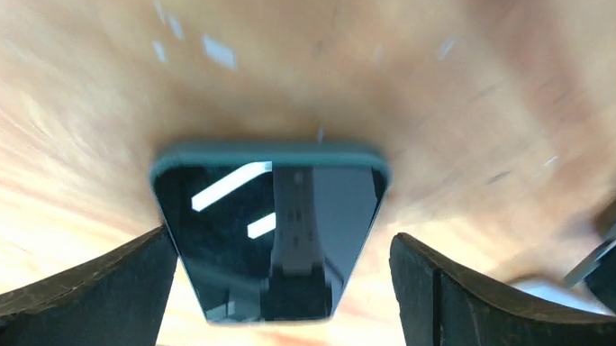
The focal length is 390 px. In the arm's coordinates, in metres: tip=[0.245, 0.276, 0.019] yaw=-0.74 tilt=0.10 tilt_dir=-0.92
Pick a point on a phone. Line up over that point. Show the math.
Phone: at (270, 205)
Going straight down, the gripper lands at: (281, 236)
Gap right in the picture ≈ -0.003 m
Gap up in the picture ≈ 0.022 m
Picture right, in the arm's axes = (cos(yaw), sin(yaw)) = (cos(-0.74), sin(-0.74)) = (0.738, -0.674)
Picture up, in the arm's axes = (-sin(yaw), cos(yaw)) = (0.674, 0.738)
Move = gap right × picture right + gap up × picture up = -0.003 × (0.738, -0.674) + 0.022 × (0.674, 0.738) = (0.013, 0.018) m
Goal = tip + move = (0.245, 0.276) + (0.013, 0.018) = (0.258, 0.294) m
Length of the move = √(0.013² + 0.018²) = 0.022 m
Lined up to begin with (within 0.02 m)? 0.022 ≥ 0.02, so no
